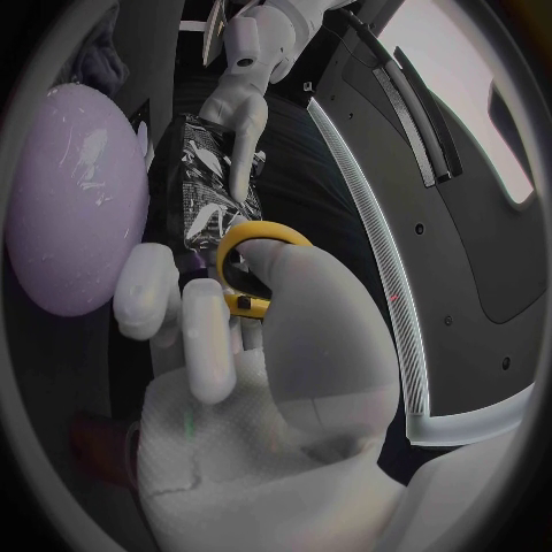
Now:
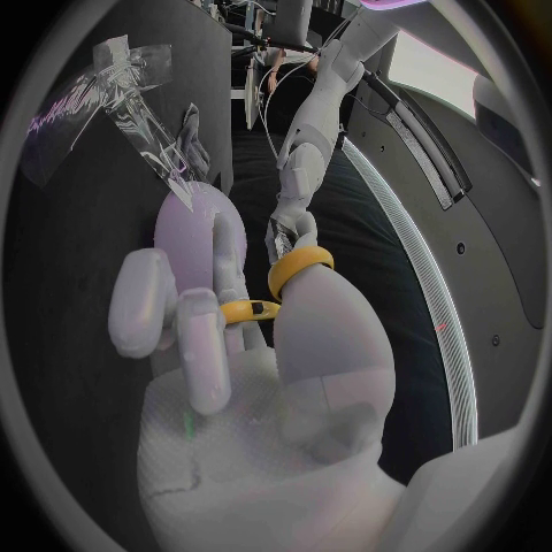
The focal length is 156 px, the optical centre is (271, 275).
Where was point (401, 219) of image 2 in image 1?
[361, 189]
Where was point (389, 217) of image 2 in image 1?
[348, 185]
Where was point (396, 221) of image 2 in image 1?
[355, 190]
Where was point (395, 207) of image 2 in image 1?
[355, 176]
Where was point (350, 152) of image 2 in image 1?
[315, 113]
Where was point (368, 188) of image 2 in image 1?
[330, 152]
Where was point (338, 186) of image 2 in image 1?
[300, 145]
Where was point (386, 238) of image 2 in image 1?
[344, 205]
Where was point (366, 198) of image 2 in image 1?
[326, 161]
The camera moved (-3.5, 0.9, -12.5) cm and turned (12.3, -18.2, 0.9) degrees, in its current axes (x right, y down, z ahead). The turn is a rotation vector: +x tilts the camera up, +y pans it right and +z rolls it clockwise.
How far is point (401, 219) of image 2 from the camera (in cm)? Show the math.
In image 1: (361, 189)
Lens distortion: too large to triangulate
Depth ≈ 126.4 cm
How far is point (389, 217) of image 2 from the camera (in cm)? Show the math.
In image 1: (348, 185)
Lens distortion: too large to triangulate
Depth ≈ 144.2 cm
